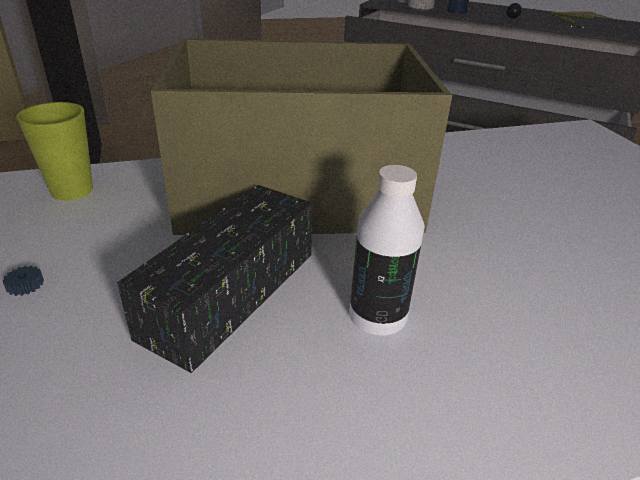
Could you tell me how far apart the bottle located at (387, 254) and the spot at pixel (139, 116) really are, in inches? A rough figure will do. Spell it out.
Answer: one hundred two inches
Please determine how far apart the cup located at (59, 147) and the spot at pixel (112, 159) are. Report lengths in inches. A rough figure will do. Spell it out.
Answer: seventy-one inches
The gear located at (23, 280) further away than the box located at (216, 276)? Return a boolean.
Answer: true
